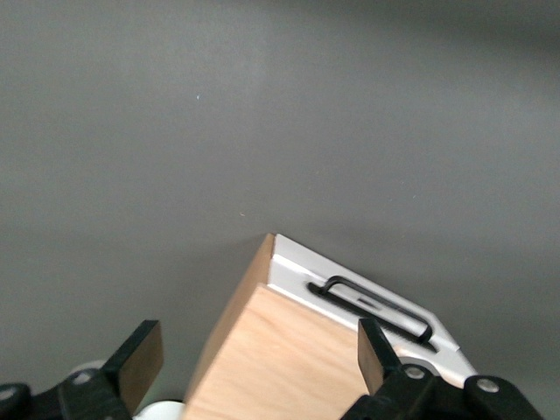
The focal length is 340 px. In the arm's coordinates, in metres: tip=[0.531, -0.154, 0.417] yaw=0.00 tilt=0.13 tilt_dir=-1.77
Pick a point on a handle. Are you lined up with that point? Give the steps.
Handle: pixel (371, 306)
Where the gripper would land: (282, 197)
Gap right in the picture ≈ 0.125 m
Gap up in the picture ≈ -0.134 m
Picture right, in the arm's axes = (cos(yaw), sin(yaw)) = (cos(0.00), sin(0.00)) = (1.000, 0.000)
Picture up, in the arm's axes = (-sin(yaw), cos(yaw)) = (0.000, 1.000)
Move = gap right * picture right + gap up * picture up = 0.125 * (1.000, 0.000) + (-0.134) * (0.000, 1.000) = (0.125, -0.134) m
New position = tip + move = (0.531, -0.154) + (0.125, -0.134) = (0.656, -0.288) m
Length of the move = sqrt(0.125^2 + (-0.134)^2) = 0.183 m
Lined up (within 0.02 m)? 0.183 >= 0.02, so no
